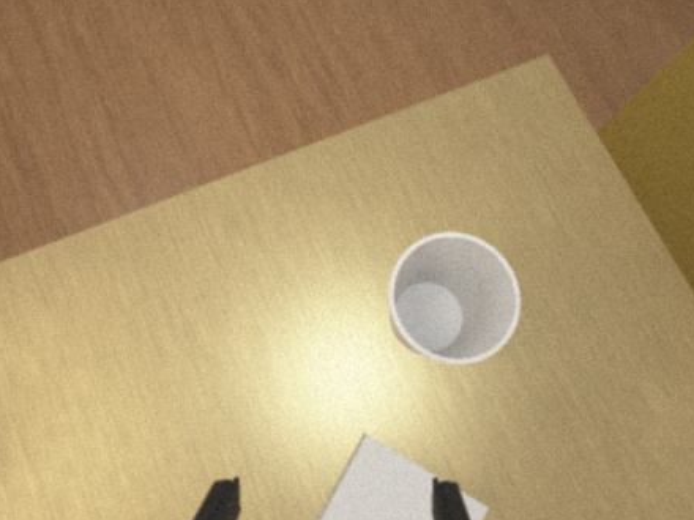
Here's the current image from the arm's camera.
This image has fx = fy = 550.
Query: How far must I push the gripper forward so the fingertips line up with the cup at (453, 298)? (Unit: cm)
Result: 31.7 centimeters.
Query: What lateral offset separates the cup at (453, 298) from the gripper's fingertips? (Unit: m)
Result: 0.074 meters right.
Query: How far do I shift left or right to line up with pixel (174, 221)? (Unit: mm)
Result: 144 millimeters left.
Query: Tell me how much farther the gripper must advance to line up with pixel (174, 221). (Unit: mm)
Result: 323 millimeters.
